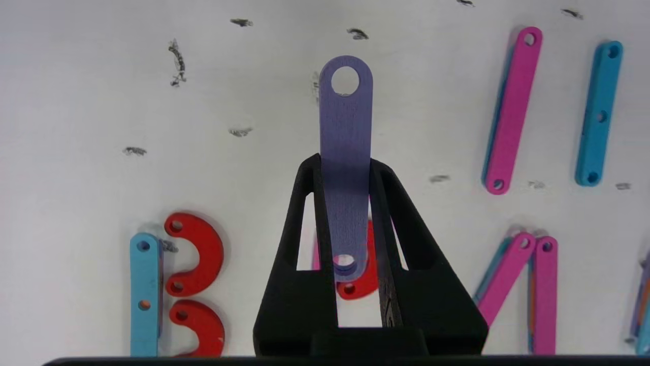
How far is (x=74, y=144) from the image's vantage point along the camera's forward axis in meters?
0.240

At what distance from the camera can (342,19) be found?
0.805 feet

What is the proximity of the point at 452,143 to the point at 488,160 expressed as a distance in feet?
0.107

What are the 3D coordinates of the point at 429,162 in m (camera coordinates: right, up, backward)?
(0.089, 0.014, -0.270)

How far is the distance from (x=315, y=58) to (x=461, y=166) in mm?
149

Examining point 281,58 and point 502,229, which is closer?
point 281,58

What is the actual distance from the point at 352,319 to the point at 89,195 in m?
0.236

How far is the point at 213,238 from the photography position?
0.839ft

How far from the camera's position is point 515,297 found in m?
0.300

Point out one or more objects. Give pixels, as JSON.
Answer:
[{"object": "purple bar", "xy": [346, 127]}]

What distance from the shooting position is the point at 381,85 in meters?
0.256

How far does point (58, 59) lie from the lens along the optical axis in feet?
0.757

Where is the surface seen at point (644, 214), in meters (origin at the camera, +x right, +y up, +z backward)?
(0.295, -0.031, -0.297)

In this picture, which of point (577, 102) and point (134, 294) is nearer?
point (134, 294)

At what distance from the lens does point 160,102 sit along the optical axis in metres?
0.242

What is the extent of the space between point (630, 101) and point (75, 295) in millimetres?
489

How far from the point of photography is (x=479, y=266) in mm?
290

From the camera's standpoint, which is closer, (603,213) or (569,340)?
(603,213)
